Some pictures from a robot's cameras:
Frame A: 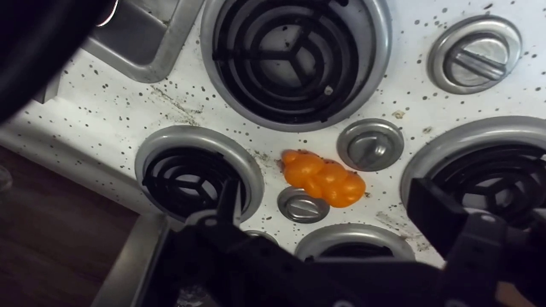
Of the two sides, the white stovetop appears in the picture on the left.
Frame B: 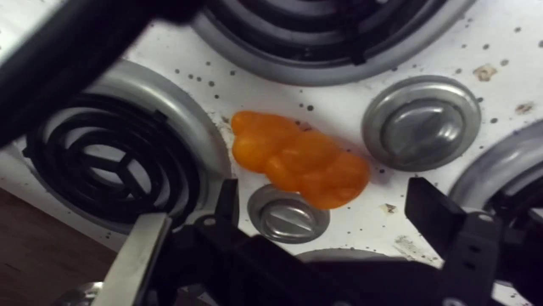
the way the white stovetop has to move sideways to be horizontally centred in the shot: left.
